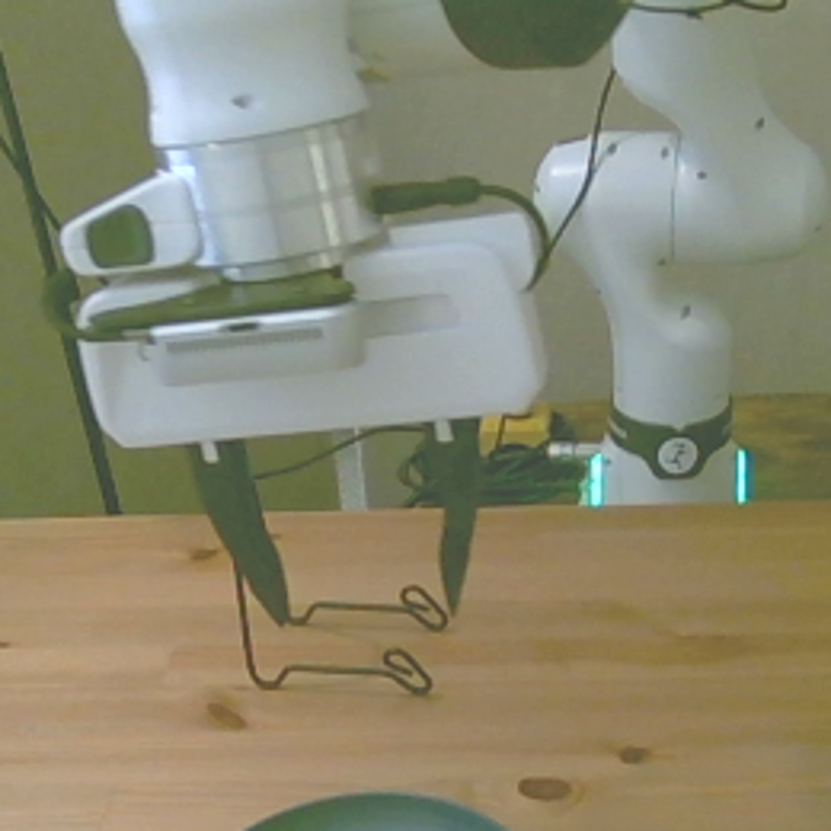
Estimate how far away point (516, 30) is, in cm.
48.6
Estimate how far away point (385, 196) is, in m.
0.510
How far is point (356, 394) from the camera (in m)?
0.538
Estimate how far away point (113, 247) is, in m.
0.509
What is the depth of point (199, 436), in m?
0.568
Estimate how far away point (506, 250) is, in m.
0.513
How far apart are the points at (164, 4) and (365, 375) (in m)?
0.158
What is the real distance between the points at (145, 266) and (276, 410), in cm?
8.0
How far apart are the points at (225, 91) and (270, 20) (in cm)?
3.0
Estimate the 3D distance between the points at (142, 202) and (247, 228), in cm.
4.7
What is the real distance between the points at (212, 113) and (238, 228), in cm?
4.2
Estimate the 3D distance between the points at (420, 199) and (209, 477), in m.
0.162
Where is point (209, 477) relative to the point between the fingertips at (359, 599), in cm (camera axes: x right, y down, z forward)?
-6.6, -5.6, -3.2
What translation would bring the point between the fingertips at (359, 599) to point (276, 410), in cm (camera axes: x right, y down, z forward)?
-3.0, -8.2, -6.2
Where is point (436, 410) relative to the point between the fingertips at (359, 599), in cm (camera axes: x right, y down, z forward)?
4.0, -8.1, -7.1
